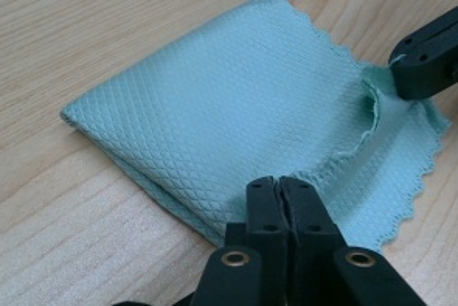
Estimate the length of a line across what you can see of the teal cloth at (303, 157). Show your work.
Physical size ≈ 12.1 cm
Edges: (157, 53), (397, 225)
Size in the image = √((397 - 157)² + (225 - 53)²) = 295 px
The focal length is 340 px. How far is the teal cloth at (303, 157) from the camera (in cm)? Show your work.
Distance from the camera = focal length · physical size / size in the image = 340 · 12.1 / 295 = 13.9 cm
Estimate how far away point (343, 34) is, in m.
0.191
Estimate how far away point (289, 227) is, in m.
0.083
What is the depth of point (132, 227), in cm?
11.7
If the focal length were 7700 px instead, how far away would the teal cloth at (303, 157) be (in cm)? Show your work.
Distance from the camera = focal length · physical size / size in the image = 7700 · 12.1 / 295 = 315.8 cm
